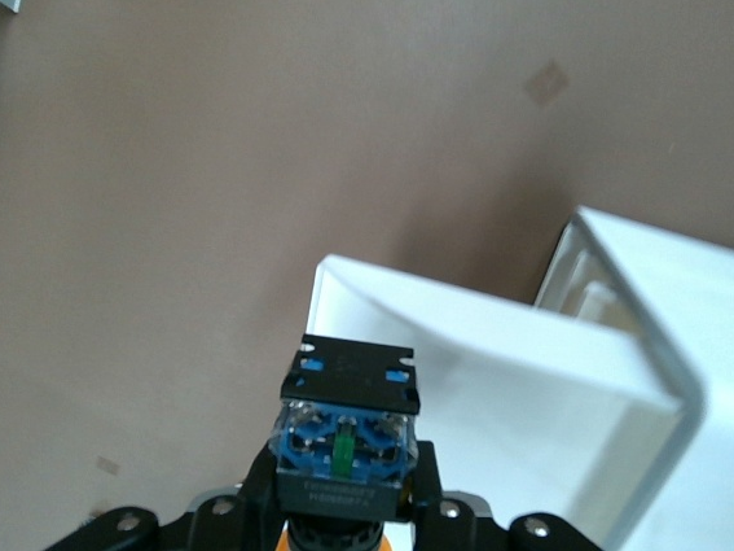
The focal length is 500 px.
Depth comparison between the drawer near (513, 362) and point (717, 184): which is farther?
Point (717, 184)

